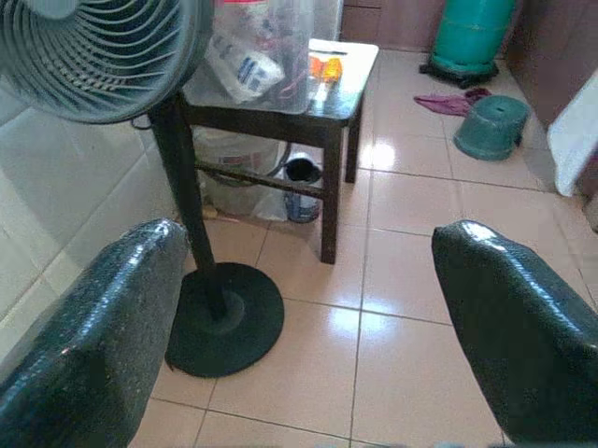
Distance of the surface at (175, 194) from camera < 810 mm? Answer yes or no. Yes
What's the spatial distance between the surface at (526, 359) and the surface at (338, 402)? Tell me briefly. Straight-line distance, the surface at (526, 359) to the surface at (338, 402): 782 mm.
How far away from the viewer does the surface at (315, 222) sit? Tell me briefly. Looking through the camera, the surface at (315, 222) is about 1097 mm away.
